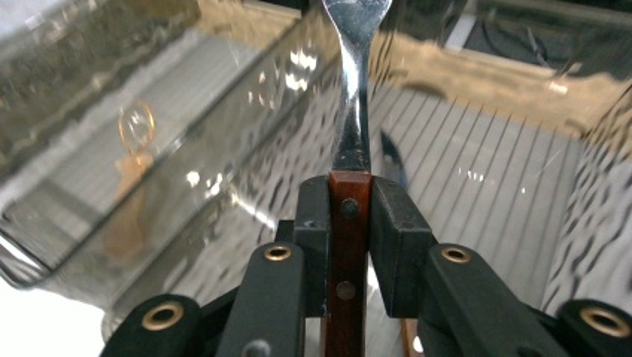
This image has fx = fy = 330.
How far would I have to move to get from the spot at (155, 262) to the utensil located at (351, 112) in a straight line? Best guess: 141mm.
Checking: how far is the utensil located at (351, 112) from my camera right now? 89mm or so.
is the spot at (433, 259) behind the spot at (564, 252) depth-wise no
Depth estimate for the spot at (155, 262), please. 172mm or so.
How much greater is the camera distance to the spot at (470, 137) than to the spot at (196, 188)? Depth difference is 53mm.
Does the gap between the lens and the spot at (380, 313) exceed 240mm? no
Determine the distance from the spot at (218, 287) to the spot at (564, 252). They're about 192mm apart.
